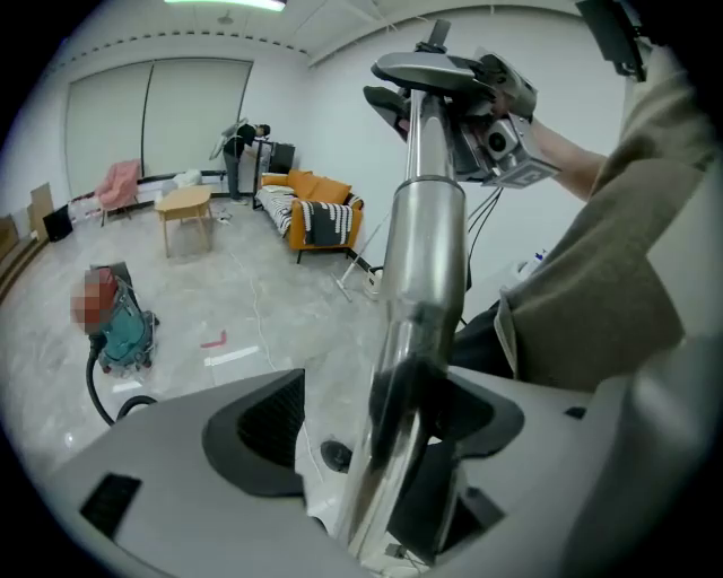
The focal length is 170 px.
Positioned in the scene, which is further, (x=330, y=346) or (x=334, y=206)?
(x=334, y=206)

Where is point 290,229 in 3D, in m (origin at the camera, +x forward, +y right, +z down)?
(1.271, -0.593, -0.465)

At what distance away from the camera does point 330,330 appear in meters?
1.048

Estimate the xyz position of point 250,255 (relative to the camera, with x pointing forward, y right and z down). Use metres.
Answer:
(1.364, -1.035, -0.289)

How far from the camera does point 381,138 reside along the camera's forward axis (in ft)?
4.040

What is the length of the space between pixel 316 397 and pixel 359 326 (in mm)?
535

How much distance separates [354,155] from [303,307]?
158.6 cm

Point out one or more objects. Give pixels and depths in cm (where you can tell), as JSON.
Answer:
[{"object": "orange sofa", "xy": [316, 213], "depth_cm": 124.8}, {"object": "small wooden table", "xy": [186, 207]}]

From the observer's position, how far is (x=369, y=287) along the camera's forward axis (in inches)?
53.48

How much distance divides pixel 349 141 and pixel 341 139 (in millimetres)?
179

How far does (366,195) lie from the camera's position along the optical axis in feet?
4.943

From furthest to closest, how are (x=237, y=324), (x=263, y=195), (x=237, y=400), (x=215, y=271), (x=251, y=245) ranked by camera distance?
(x=263, y=195)
(x=251, y=245)
(x=215, y=271)
(x=237, y=324)
(x=237, y=400)

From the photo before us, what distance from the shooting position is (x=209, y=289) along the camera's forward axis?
94.9cm

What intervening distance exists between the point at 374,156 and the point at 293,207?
87.4 cm

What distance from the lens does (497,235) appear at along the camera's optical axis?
0.823m

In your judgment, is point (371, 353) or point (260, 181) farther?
point (260, 181)

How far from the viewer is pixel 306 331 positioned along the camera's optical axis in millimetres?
985

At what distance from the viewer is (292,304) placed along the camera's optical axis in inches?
43.64
